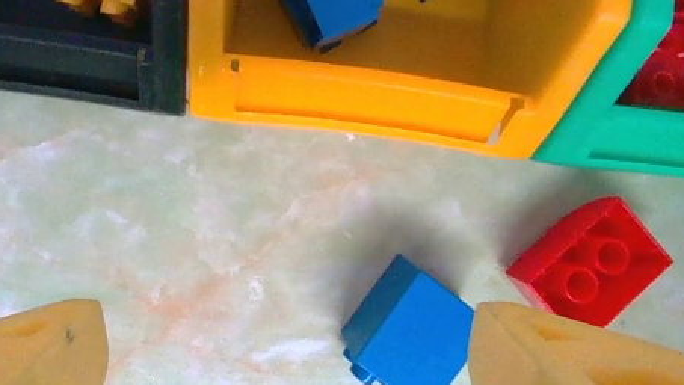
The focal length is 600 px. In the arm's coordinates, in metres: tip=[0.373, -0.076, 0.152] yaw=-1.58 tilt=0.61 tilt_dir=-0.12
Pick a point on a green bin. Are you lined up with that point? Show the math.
Green bin: at (643, 139)
Spot straight below the gripper: (262, 217)
Offset right in the image: about 0.128 m
Offset up in the image: about 0.030 m
Image right, in the arm's axes = (cos(yaw), sin(yaw)) = (cos(-1.58), sin(-1.58)) = (-0.009, -1.000)
Image up, in the arm's axes = (-sin(yaw), cos(yaw)) = (1.000, -0.009)
Move = offset right * image right + offset up * image up = 0.128 * (-0.009, -1.000) + 0.030 * (1.000, -0.009) = (0.029, -0.128) m
New position = tip + move = (0.373, -0.076) + (0.029, -0.128) = (0.402, -0.204) m
Distance to move = sqrt(0.029^2 + (-0.128)^2) = 0.131 m
Lined up (within 0.02 m)? 0.131 >= 0.02, so no
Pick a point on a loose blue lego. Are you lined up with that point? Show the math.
Loose blue lego: at (409, 331)
Spot straight below the gripper: (262, 217)
Offset right in the image: about 0.050 m
Offset up in the image: about -0.036 m
Image right, in the arm's axes = (cos(yaw), sin(yaw)) = (cos(-1.58), sin(-1.58)) = (-0.009, -1.000)
Image up, in the arm's axes = (-sin(yaw), cos(yaw)) = (1.000, -0.009)
Move = offset right * image right + offset up * image up = 0.050 * (-0.009, -1.000) + (-0.036) * (1.000, -0.009) = (-0.036, -0.050) m
New position = tip + move = (0.373, -0.076) + (-0.036, -0.050) = (0.337, -0.126) m
Distance to move = sqrt((-0.036)^2 + (-0.050)^2) = 0.062 m
Lined up (within 0.02 m)? 0.062 >= 0.02, so no
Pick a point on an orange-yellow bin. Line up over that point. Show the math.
Orange-yellow bin: at (357, 109)
Spot straight below the gripper: (262, 217)
Offset right in the image: about 0.030 m
Offset up in the image: about 0.039 m
Image right, in the arm's axes = (cos(yaw), sin(yaw)) = (cos(-1.58), sin(-1.58)) = (-0.009, -1.000)
Image up, in the arm's axes = (-sin(yaw), cos(yaw)) = (1.000, -0.009)
Move = offset right * image right + offset up * image up = 0.030 * (-0.009, -1.000) + 0.039 * (1.000, -0.009) = (0.039, -0.030) m
New position = tip + move = (0.373, -0.076) + (0.039, -0.030) = (0.412, -0.106) m
Distance to move = sqrt(0.039^2 + (-0.030)^2) = 0.049 m
Lined up already (within 0.02 m)? 0.049 >= 0.02, so no
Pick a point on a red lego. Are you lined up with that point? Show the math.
Red lego: at (591, 261)
Spot straight below the gripper: (262, 217)
Offset right in the image: about 0.121 m
Offset up in the image: about -0.014 m
Image right, in the arm's axes = (cos(yaw), sin(yaw)) = (cos(-1.58), sin(-1.58)) = (-0.009, -1.000)
Image up, in the arm's axes = (-sin(yaw), cos(yaw)) = (1.000, -0.009)
Move = offset right * image right + offset up * image up = 0.121 * (-0.009, -1.000) + (-0.014) * (1.000, -0.009) = (-0.015, -0.121) m
New position = tip + move = (0.373, -0.076) + (-0.015, -0.121) = (0.358, -0.197) m
Distance to move = sqrt((-0.015)^2 + (-0.121)^2) = 0.122 m
Lined up (within 0.02 m)? 0.122 >= 0.02, so no
